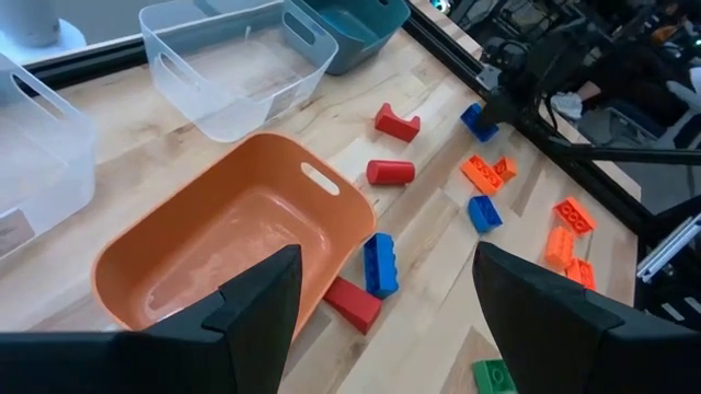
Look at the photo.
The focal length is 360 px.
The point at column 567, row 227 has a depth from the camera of 594 mm.
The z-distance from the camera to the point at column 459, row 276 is 446 mm.
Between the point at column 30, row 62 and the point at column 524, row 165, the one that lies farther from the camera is the point at column 524, row 165.
